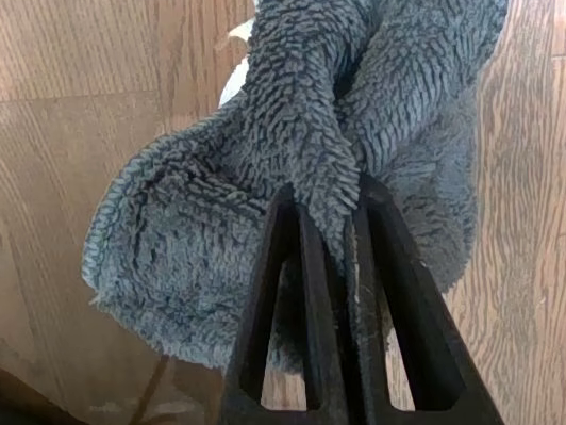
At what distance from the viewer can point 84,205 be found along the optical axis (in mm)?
491

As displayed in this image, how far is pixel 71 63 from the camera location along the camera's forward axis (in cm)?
45.1

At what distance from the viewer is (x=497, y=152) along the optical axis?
0.472 m

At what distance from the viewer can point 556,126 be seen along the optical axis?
46.4 centimetres

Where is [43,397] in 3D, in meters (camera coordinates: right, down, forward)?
(-0.199, 0.152, 0.561)

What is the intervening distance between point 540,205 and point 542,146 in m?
0.044

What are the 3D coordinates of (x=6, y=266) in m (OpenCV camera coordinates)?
(-0.209, 0.040, 0.513)

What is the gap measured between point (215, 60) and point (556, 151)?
0.786 ft

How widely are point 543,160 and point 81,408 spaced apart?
40.8 cm

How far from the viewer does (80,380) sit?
553 millimetres

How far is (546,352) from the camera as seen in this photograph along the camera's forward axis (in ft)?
1.760

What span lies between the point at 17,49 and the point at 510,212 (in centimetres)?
35.5

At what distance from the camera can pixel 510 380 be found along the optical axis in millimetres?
548

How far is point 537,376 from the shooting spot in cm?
54.6

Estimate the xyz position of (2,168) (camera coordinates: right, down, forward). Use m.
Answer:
(-0.200, -0.031, 0.482)

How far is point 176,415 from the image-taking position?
559 millimetres
